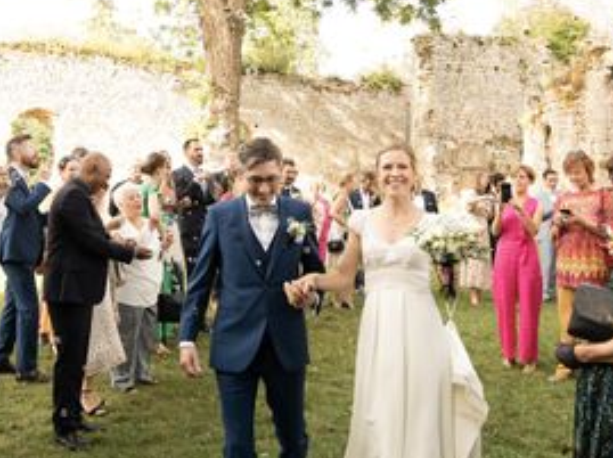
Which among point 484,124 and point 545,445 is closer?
point 545,445

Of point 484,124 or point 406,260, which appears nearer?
point 406,260

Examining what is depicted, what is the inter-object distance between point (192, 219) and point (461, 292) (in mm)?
6091

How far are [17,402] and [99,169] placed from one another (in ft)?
8.18

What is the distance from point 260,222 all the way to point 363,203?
9.27 meters

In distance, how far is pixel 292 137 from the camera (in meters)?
26.1

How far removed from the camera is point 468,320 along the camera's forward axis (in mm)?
11394

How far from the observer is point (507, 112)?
2758 centimetres

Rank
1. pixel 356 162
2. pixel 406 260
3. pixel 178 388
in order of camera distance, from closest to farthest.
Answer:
1. pixel 406 260
2. pixel 178 388
3. pixel 356 162

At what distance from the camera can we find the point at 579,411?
3529mm

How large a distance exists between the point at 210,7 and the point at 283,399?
11547 mm

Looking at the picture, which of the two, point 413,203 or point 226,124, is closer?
point 413,203

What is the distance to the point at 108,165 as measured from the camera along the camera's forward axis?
6.41 meters

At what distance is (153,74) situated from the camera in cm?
2371

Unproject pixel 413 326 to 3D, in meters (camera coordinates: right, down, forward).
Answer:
(0.59, 0.53, 4.20)

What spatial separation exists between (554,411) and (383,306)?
371cm

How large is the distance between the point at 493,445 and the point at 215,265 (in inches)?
121

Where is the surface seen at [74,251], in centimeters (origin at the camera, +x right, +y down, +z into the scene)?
(-190, 18, 611)

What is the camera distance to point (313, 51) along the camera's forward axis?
4818 cm

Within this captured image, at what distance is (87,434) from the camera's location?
6390mm

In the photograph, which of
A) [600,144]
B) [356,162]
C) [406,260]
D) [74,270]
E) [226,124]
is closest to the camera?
[406,260]

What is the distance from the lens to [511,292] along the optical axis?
9.04 m

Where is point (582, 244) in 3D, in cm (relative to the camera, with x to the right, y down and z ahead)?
(279, 15, 775)
